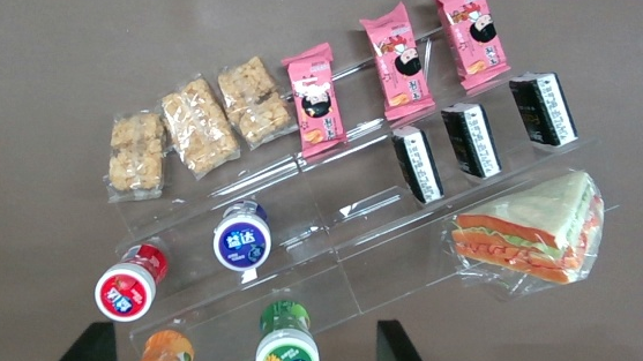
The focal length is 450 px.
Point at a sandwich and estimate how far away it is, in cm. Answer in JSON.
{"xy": [539, 232], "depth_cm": 35.7}
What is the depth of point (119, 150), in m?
0.540
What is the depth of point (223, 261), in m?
0.429
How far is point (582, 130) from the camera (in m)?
0.593
